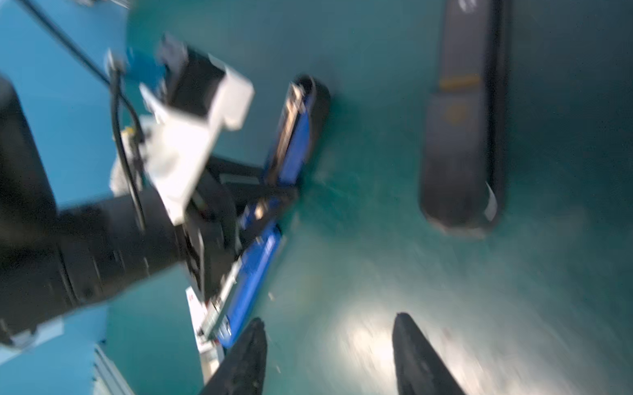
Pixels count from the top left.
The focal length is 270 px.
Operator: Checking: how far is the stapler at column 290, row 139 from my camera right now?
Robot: Somewhere near 22.5 cm.
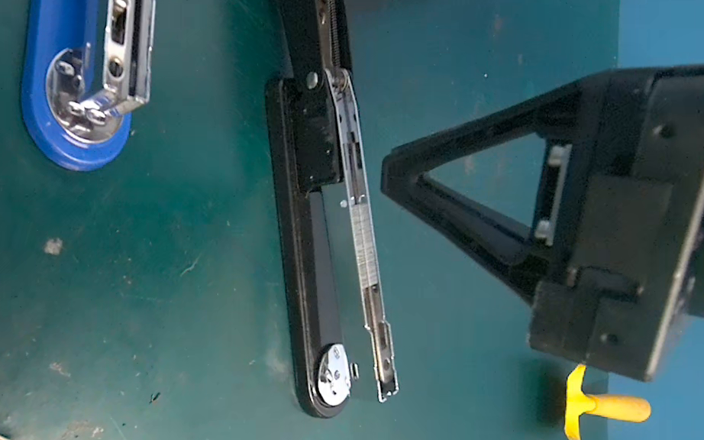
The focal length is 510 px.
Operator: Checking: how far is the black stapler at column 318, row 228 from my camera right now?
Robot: Somewhere near 24.8 cm.
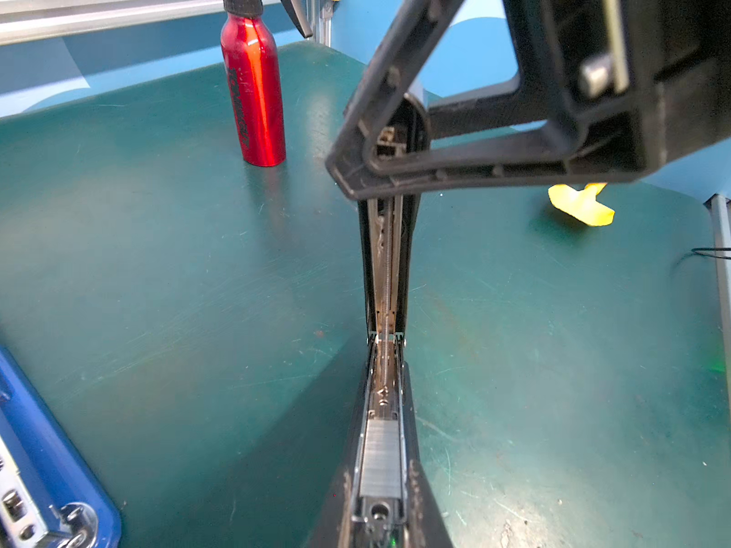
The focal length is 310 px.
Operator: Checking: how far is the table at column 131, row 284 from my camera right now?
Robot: Somewhere near 22.9 cm.
